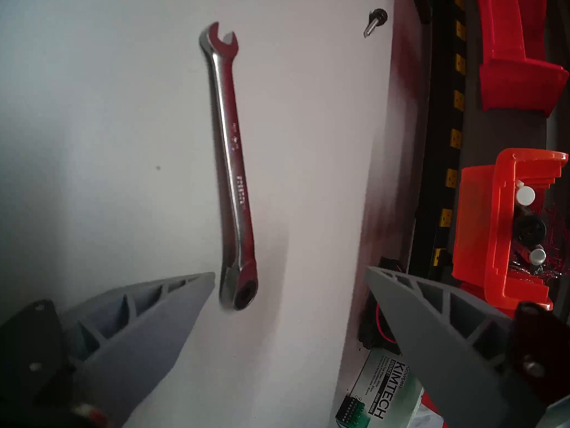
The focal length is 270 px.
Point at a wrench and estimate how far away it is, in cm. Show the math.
Position in the image: (241, 275)
Edges: (217, 22), (242, 308)
Apparent span = √((242 - 217)² + (308 - 22)²) = 287 px
True span ≈ 12.8 cm
Depth = focal length · true span / apparent span = 270 · 12.8 / 287 = 12.0 cm
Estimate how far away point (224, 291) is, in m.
0.12
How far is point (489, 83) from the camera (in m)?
0.22
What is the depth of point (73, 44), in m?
0.07
